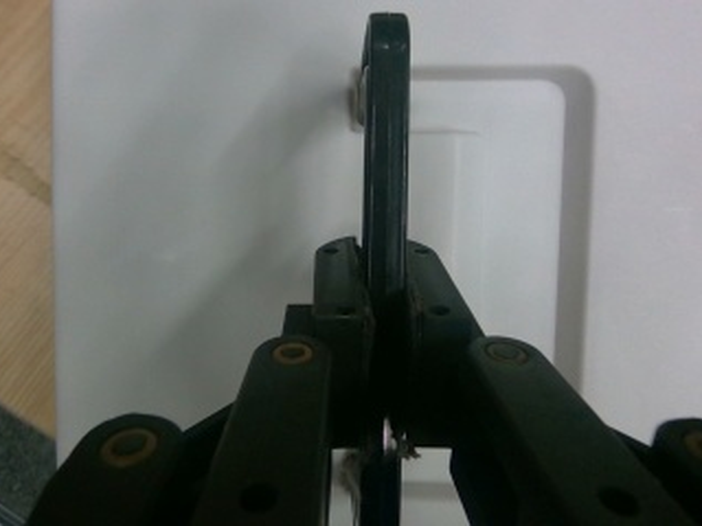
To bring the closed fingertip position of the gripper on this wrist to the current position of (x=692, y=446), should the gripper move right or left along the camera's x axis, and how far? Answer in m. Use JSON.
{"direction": "right", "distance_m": 0.038}

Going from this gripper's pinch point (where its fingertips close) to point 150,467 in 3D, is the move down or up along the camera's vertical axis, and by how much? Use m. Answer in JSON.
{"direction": "down", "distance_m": 0.017}

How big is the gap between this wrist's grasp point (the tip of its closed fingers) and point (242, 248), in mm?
72

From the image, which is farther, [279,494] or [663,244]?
[663,244]

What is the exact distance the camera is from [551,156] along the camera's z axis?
17.0 centimetres

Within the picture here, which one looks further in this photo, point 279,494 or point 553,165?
point 553,165

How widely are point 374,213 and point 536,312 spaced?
11.5 cm

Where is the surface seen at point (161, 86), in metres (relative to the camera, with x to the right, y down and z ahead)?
(-0.067, -0.062, 0.163)

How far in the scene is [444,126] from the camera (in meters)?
0.166

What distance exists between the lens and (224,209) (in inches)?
6.61

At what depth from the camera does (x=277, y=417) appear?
2.39 inches

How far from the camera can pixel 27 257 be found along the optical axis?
0.586 ft

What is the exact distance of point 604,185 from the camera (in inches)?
6.71

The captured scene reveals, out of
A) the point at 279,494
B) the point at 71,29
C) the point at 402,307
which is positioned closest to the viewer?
the point at 279,494

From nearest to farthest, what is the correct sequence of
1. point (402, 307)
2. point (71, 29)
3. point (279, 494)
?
point (279, 494) → point (402, 307) → point (71, 29)

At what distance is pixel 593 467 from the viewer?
0.176ft

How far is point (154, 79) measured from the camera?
6.42 inches

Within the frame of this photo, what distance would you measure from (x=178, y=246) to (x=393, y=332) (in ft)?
0.358

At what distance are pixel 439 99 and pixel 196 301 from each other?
11.2cm

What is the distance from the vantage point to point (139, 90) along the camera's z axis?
0.164m

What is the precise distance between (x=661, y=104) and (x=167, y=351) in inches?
7.72

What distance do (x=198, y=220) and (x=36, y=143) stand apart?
0.074 m

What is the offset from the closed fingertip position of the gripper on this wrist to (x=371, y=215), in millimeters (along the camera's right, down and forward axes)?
(-1, -15, -26)

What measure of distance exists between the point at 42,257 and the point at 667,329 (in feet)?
0.779

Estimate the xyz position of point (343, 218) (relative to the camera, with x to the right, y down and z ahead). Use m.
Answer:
(-0.003, -0.016, 0.169)

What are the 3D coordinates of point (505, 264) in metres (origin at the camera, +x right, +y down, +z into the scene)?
(0.055, 0.000, 0.174)
